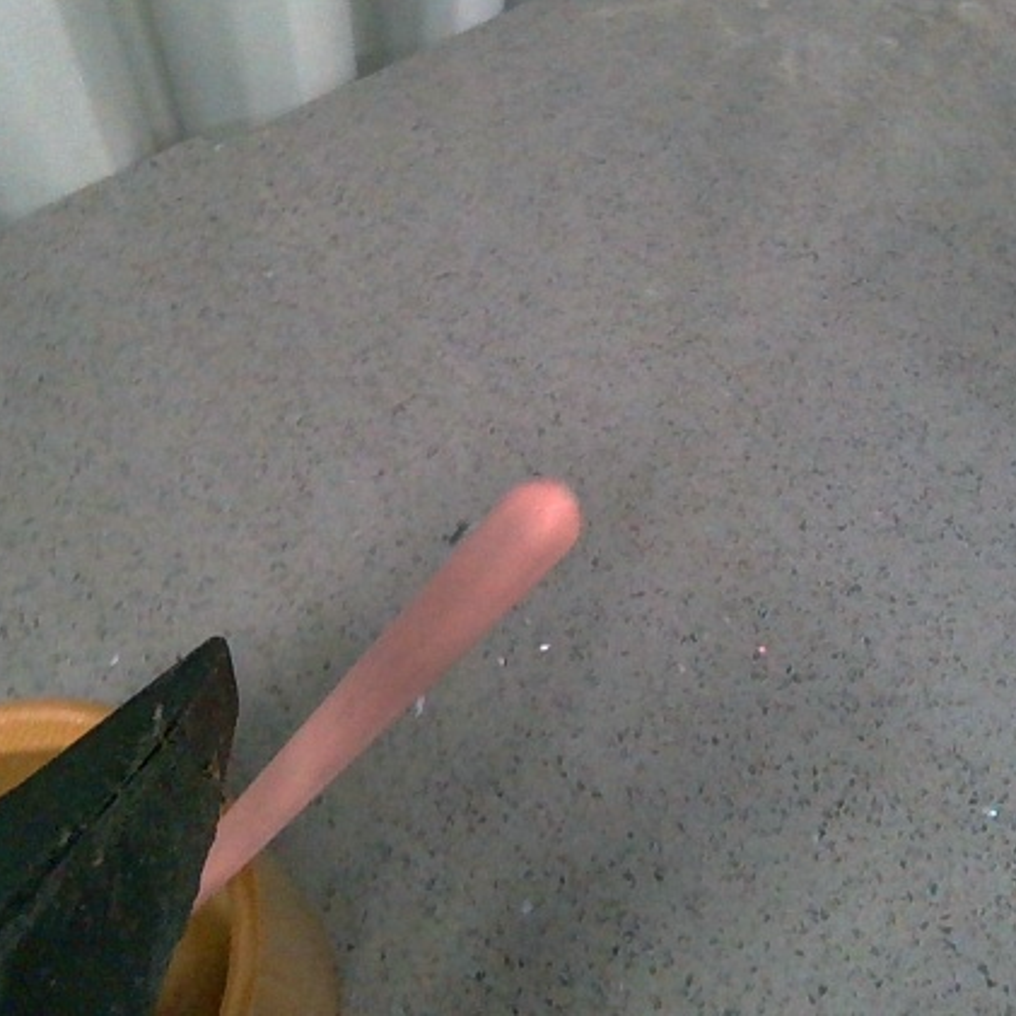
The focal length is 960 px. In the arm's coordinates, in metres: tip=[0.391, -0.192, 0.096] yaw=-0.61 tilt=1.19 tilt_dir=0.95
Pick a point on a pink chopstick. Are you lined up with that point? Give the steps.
Pink chopstick: pixel (411, 667)
Where the gripper would land if lowered vertically: (540, 988)
Error right in the image ≈ -0.021 m
Error up in the image ≈ 0.005 m
Image right, in the arm's axes = (cos(yaw), sin(yaw)) = (cos(-0.61), sin(-0.61)) = (0.820, -0.573)
Image up, in the arm's axes = (-sin(yaw), cos(yaw)) = (0.573, 0.820)
Move = error right · image right + error up · image up = -0.021 · (0.820, -0.573) + 0.005 · (0.573, 0.820) = (-0.014, 0.016) m
New position = tip + move = (0.391, -0.192) + (-0.014, 0.016) = (0.377, -0.176) m
Length of the move = √((-0.014)² + 0.016²) = 0.021 m
Lined up (within 0.02 m)? 0.021 ≥ 0.02, so no
